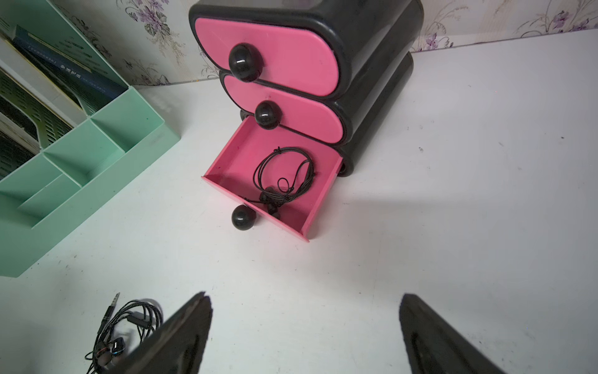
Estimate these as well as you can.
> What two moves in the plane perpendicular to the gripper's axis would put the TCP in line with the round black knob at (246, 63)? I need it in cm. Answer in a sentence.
Move 5.0 cm left and 9.5 cm up.
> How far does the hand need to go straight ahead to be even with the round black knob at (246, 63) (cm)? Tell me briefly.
Looks like 14.8 cm.
